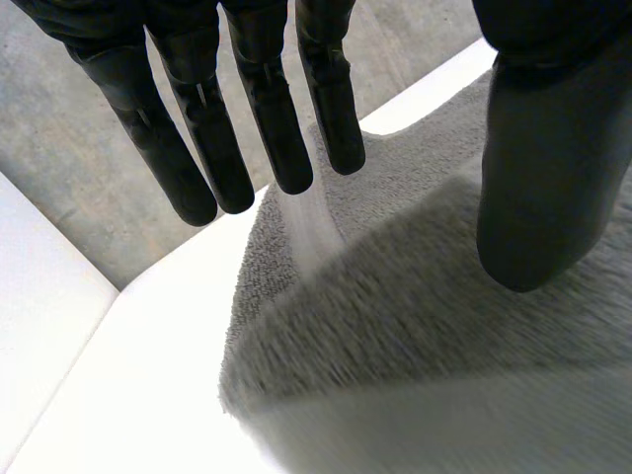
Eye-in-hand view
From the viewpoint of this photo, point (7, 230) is 0.483 m away.
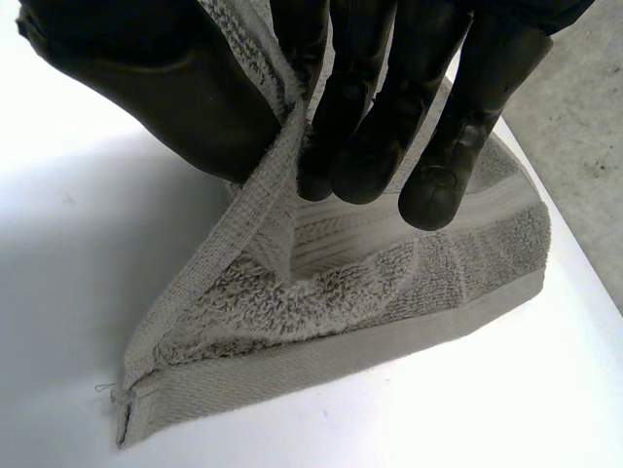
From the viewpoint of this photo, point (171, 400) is 0.120 m away.
